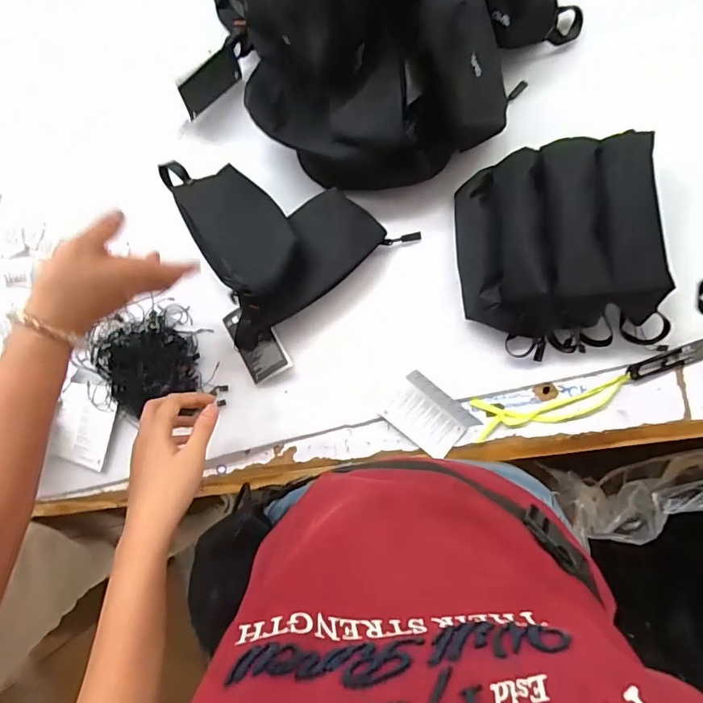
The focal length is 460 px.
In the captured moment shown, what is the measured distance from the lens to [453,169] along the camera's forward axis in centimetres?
53.2

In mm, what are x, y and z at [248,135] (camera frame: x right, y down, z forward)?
(-135, -283, 604)

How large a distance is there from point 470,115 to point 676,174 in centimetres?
22.5

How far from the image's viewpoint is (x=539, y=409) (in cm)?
51.2

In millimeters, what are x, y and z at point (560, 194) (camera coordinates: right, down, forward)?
(204, -153, 450)

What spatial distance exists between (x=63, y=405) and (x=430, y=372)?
455 mm

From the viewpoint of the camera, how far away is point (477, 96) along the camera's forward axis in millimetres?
481

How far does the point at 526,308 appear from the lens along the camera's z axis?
475 mm

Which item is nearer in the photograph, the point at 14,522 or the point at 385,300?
the point at 14,522

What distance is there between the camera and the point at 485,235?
49.3cm

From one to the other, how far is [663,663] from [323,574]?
3.413 feet

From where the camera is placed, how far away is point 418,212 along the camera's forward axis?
1.772 ft

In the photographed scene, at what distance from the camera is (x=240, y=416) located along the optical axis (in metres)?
0.546

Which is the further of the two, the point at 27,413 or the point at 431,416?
the point at 431,416

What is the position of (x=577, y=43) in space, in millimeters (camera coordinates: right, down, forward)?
(267, -364, 544)

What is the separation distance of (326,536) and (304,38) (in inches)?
18.07

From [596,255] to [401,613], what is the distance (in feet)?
1.214

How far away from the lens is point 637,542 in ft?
2.187

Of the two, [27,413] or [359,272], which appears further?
[359,272]

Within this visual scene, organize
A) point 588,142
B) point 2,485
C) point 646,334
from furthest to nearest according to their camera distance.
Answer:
point 646,334 → point 588,142 → point 2,485

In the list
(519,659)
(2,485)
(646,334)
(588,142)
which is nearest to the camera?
(519,659)

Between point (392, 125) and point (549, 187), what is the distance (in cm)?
16.8

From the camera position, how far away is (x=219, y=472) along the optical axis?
552 mm
